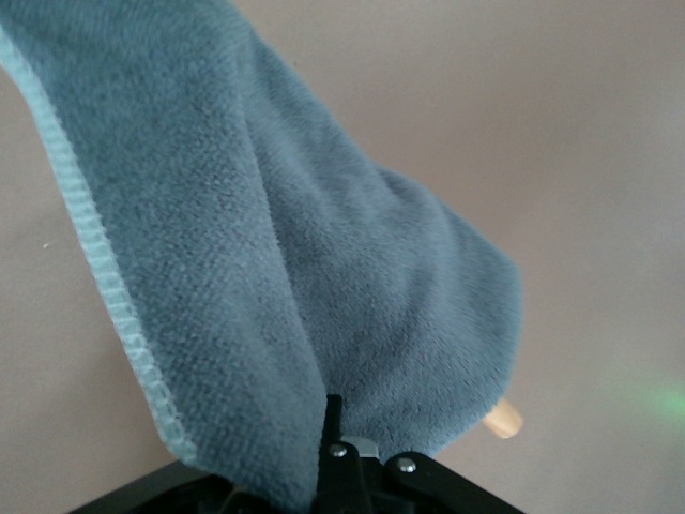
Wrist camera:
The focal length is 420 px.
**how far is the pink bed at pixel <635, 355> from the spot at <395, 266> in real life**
Not found

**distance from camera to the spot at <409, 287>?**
Roughly 198 mm

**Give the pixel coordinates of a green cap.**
No green cap in this image

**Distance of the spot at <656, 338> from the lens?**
Roughly 423 mm

